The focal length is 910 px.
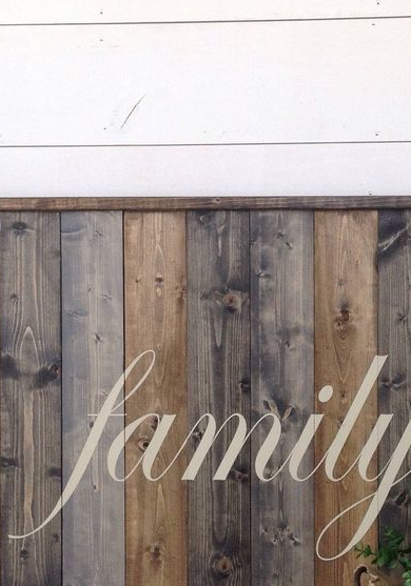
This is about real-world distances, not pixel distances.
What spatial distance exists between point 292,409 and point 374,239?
307mm

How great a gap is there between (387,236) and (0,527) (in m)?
0.81

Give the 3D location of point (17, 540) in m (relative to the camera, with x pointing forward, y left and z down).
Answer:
(1.55, 0.31, 0.41)

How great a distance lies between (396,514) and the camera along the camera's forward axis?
58.0 inches

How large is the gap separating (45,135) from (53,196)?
0.11m

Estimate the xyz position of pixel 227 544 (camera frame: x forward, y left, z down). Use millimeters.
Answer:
(1504, -36, 410)

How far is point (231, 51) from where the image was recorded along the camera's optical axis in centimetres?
151

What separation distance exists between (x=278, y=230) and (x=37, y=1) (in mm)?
575

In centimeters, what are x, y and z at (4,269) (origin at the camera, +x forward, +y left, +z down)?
(153, 34, -4)

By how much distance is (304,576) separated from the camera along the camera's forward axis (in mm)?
1491

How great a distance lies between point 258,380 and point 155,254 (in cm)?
27

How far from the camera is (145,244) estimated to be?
4.90ft

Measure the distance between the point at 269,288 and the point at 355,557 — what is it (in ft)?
1.49

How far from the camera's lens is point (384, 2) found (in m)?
1.48

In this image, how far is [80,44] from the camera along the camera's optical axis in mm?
1540

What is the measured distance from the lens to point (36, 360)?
1.53 meters

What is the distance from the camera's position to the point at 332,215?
145cm

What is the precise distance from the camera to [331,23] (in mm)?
1489
